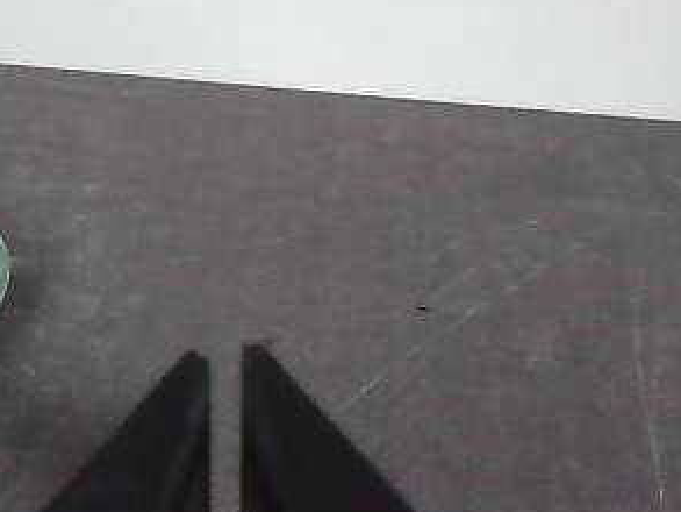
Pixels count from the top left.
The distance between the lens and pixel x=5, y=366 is 16.2 in.
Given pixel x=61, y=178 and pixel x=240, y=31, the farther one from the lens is pixel x=240, y=31.
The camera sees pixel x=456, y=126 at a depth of 28.1 in.
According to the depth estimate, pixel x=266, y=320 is 18.4 in from the camera.
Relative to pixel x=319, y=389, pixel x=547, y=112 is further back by 13.1 in.
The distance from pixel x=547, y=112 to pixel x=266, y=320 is 14.4 in.
